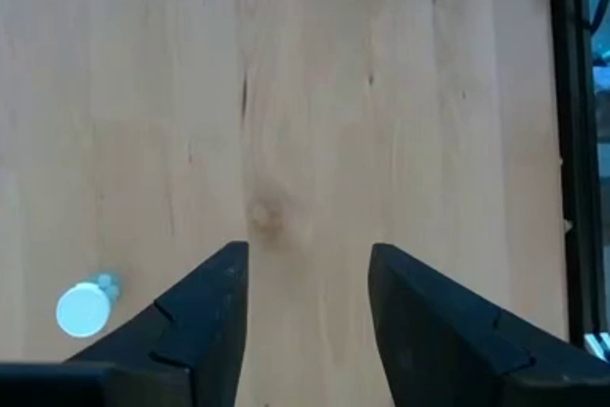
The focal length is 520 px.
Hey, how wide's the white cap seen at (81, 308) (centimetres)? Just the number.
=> 2.8
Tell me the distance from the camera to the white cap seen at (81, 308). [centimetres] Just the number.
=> 26.6
